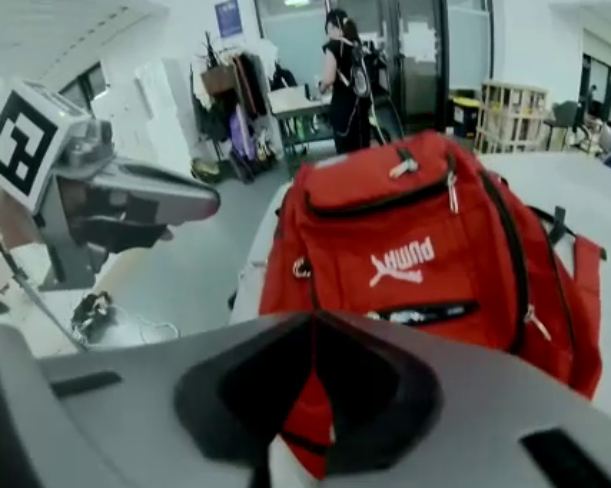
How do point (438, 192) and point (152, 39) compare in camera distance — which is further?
point (152, 39)

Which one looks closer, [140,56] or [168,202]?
[168,202]

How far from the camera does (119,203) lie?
0.126 m

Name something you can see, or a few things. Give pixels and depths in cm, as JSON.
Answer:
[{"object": "backpack", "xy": [419, 242], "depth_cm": 23.2}]

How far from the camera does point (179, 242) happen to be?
176.1cm

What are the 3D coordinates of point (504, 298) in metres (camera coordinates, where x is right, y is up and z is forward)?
(0.192, -0.062, 0.167)

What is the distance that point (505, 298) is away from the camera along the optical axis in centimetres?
16.6

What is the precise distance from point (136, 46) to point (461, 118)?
465.0cm

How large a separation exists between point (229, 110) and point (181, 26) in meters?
1.351

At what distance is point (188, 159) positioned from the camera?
7.724 feet

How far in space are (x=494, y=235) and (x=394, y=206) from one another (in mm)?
114

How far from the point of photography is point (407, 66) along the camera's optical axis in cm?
218.6

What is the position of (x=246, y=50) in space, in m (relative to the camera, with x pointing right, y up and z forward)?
(-0.690, 2.120, 1.786)

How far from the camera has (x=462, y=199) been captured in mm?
203

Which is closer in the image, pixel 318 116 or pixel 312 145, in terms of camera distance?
pixel 318 116

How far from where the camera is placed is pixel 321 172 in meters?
0.315

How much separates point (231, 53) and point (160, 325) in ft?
8.542

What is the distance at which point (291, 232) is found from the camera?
310 mm
